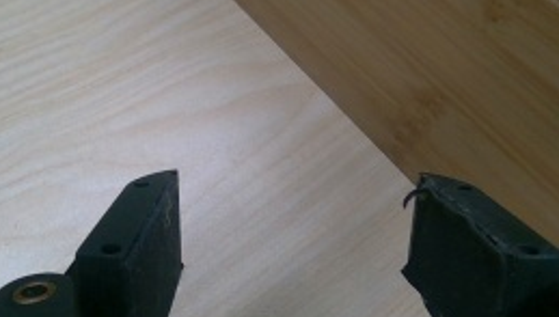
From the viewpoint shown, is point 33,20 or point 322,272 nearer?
point 322,272

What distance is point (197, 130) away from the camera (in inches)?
6.30

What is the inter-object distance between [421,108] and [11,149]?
0.129 meters

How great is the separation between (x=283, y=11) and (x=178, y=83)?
0.149ft

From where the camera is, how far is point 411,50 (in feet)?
0.426

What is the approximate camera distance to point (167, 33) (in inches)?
7.23

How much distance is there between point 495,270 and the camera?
2.83 inches

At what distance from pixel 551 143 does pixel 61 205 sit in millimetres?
133

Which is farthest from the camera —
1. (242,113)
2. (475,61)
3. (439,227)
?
(242,113)

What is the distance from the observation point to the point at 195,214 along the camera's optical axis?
143 millimetres

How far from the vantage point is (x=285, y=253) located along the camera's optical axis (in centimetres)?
13.9

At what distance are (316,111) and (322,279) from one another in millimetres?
62

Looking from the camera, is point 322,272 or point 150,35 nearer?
point 322,272

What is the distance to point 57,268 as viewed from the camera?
0.130m

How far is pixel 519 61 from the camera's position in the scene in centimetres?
10.5

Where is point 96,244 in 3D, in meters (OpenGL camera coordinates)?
(-0.029, -0.014, -0.071)

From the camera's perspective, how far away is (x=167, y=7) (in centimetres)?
19.1

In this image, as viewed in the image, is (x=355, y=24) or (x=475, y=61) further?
(x=355, y=24)

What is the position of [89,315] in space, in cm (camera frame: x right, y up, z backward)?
(-2.9, -2.4, -6.9)

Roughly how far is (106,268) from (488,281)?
0.192ft

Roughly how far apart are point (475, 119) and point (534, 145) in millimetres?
16

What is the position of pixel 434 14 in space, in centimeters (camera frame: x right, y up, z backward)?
(3.8, 3.5, -11.8)

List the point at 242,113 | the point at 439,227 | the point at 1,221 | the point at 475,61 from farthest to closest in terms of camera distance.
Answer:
the point at 242,113
the point at 1,221
the point at 475,61
the point at 439,227
